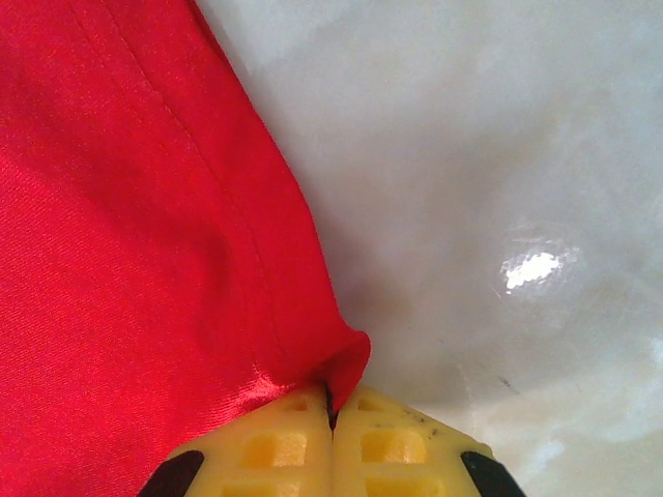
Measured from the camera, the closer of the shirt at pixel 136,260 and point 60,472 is the shirt at pixel 136,260.
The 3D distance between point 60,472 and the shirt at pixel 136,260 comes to 7.5 centimetres.
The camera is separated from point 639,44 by 6.7 centimetres.
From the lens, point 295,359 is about 9.0 centimetres away.
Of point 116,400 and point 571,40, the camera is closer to point 571,40.
